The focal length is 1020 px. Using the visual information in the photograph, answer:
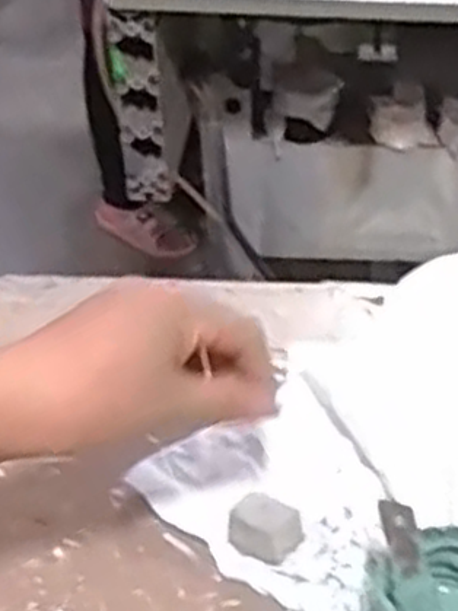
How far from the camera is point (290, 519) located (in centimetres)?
47.3

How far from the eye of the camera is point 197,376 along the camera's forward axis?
419mm

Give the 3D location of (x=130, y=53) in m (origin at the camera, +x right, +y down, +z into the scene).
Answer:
(-0.107, -0.274, 1.183)

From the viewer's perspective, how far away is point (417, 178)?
1.542 m

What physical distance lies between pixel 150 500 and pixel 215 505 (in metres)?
0.033

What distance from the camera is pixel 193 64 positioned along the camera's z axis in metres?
1.380

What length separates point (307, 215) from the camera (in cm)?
156.3

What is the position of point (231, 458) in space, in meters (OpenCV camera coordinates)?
(0.001, 0.080, 0.526)

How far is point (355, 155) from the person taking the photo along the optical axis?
5.029ft

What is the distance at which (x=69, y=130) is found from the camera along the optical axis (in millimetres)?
2528

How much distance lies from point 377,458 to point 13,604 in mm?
190

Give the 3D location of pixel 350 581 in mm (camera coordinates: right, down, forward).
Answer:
(56, 126, 453)

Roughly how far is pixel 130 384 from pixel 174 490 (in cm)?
13.0

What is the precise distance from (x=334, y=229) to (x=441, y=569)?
1.165m

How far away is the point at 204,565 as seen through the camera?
486 mm

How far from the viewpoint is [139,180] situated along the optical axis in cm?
126.5
